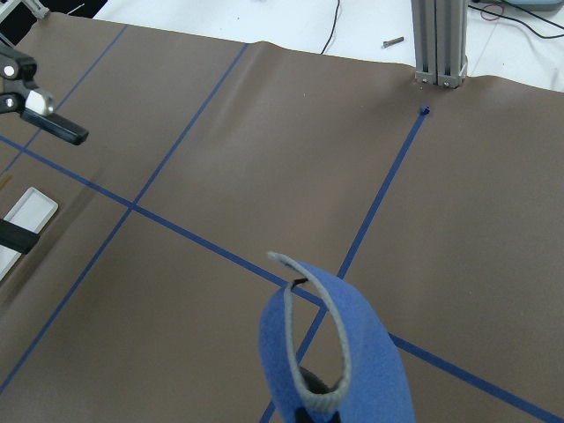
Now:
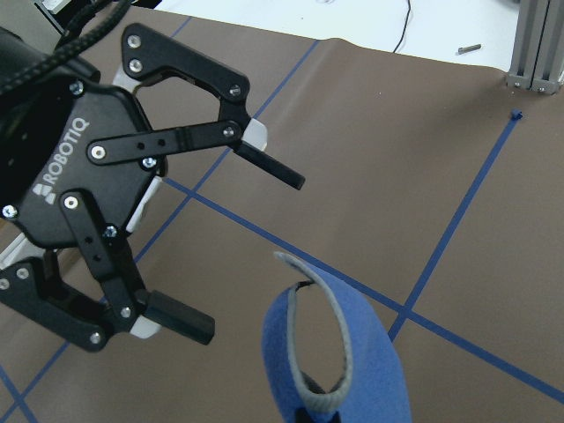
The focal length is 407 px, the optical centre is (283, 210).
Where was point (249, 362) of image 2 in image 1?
[189, 364]
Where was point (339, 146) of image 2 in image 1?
[267, 150]
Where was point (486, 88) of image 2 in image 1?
[398, 85]
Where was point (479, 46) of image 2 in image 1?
[402, 38]
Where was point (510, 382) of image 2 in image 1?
[416, 362]
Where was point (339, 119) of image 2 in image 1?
[267, 123]
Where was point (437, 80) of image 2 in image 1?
[355, 79]
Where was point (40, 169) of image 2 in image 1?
out of view
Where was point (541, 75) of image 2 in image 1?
[443, 70]
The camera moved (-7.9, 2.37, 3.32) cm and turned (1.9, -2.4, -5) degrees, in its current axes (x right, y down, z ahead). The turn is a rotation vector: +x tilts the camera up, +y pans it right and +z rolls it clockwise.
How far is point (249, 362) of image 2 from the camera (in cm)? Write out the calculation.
In image 1: (189, 364)
Lens distortion: small
With the camera's turn undone = (189, 364) rotated by (-1.9, 2.4, 5) degrees = (192, 370)
Shift in x = 192 - 249 = -57 px
Pixels from centre = 192 - 283 = -91 px
Depth = (focal length · move right - pixels from centre · move ahead) / shift = (407 · (-7.9) - (-91) · 3.32) / (-57) = (-3215.3 - (-302.12)) / (-57) = -2913.18 / (-57) = 51.1 cm
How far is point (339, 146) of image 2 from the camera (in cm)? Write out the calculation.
In image 1: (267, 150)
Lens distortion: small
With the camera's turn undone = (267, 150) rotated by (-1.9, 2.4, 5) degrees = (289, 163)
Shift in x = 289 - 339 = -50 px
Pixels from centre = 289 - 283 = 6 px
Depth = (focal length · move right - pixels from centre · move ahead) / shift = (407 · (-7.9) - 6 · 3.32) / (-50) = (-3215.3 - 19.92) / (-50) = -3235.22 / (-50) = 64.7 cm
